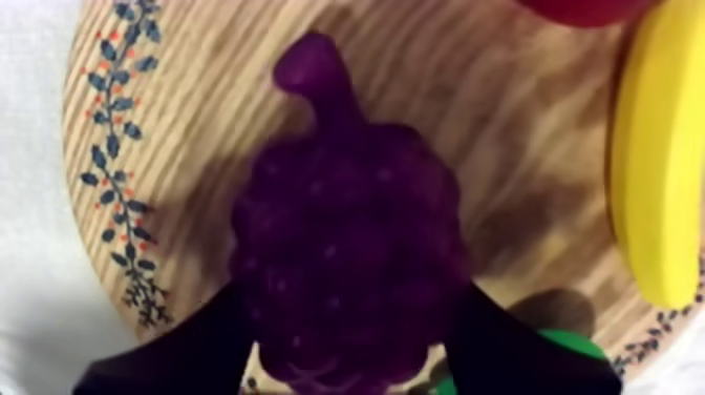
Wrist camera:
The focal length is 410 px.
### closer to camera: the spot at <638, 311> or the wooden board at <178, 126>?
the wooden board at <178, 126>

### What's the camera depth reading for the spot at <219, 212>? In centimetres, please.
~13.2 cm

### Where along the depth axis is the banana at <656, 179>, counting from the camera? In centimetres, please.
~10.3 cm

### depth from camera for the spot at <345, 251>
In centimetres, please.
~9.4 cm

### What's the 3D distance the wooden board at <178, 126> to the banana at <656, 179>? In centimetres, please.
~15.1 cm

### need distance the spot at <345, 251> to the spot at <647, 315>
In centimetres, please.
~16.9 cm

### Given the spot at <647, 315> and the spot at <360, 340>, return the one farther from the camera.
the spot at <647, 315>

